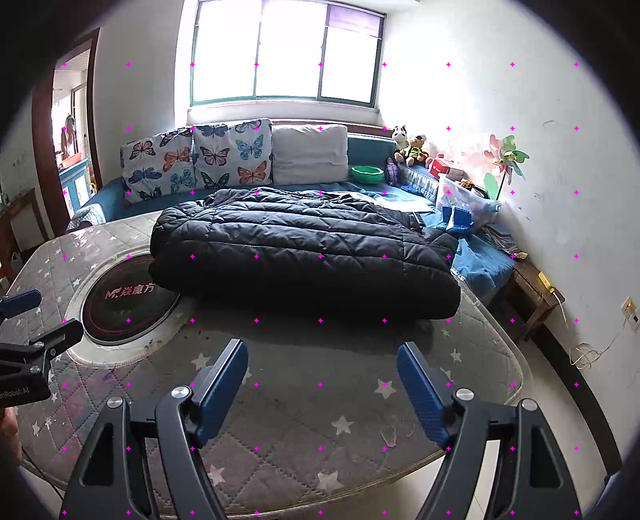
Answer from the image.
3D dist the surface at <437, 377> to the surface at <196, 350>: 25.8 cm
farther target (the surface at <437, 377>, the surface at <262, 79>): the surface at <262, 79>
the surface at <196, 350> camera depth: 24.7 cm
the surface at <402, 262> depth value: 28.6 cm
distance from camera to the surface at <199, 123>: 174.9 cm
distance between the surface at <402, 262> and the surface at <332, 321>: 11.4 cm
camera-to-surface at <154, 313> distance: 27.9 cm
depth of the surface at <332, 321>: 30.5 cm
